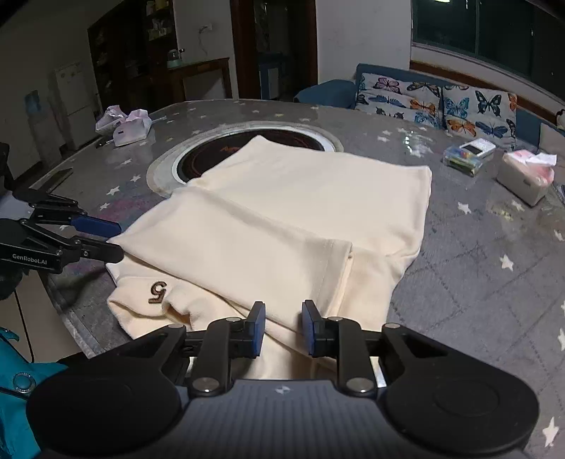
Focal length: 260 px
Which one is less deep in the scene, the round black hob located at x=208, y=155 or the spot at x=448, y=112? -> the round black hob located at x=208, y=155
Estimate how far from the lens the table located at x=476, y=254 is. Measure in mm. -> 212 mm
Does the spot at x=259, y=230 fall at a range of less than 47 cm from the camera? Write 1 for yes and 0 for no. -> 1
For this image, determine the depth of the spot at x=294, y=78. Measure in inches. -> 135.5 in
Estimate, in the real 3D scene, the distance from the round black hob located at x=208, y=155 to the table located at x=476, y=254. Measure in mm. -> 411 mm
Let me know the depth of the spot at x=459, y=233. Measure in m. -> 0.236 m
